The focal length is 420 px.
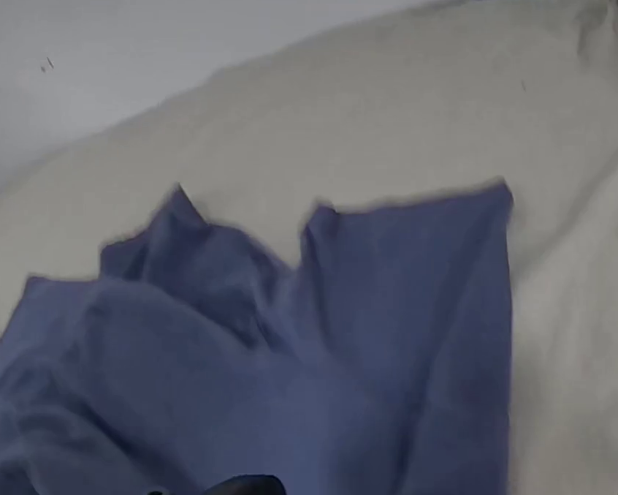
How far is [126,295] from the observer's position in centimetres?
38.4

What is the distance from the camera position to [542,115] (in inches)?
14.93

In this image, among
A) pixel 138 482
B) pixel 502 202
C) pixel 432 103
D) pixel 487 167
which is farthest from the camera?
pixel 432 103

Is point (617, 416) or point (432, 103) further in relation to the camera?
point (432, 103)

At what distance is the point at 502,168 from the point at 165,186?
1.391 feet

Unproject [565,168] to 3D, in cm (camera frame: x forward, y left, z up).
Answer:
(30.7, -21.5, 7.4)

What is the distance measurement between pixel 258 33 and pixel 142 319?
907 mm

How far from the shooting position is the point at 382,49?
72.9 centimetres

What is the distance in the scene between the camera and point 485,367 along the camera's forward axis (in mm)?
212

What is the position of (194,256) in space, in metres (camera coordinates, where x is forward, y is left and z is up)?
(0.395, 0.110, -0.007)

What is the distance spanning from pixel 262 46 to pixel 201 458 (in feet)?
3.407

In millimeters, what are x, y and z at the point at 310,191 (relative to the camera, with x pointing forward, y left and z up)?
(409, 0, 54)

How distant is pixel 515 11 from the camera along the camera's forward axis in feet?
2.372

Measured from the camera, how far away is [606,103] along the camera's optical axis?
0.360 metres

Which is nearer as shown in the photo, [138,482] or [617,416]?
[617,416]

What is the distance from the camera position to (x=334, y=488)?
19.6 centimetres

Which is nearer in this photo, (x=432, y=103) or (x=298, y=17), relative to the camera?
(x=432, y=103)

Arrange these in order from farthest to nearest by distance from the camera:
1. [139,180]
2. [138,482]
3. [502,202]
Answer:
[139,180], [502,202], [138,482]

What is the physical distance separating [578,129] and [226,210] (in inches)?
14.51

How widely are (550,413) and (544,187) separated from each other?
0.199m

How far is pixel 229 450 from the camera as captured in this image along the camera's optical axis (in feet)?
0.782

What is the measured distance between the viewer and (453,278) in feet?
0.881

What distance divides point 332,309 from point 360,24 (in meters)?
0.945
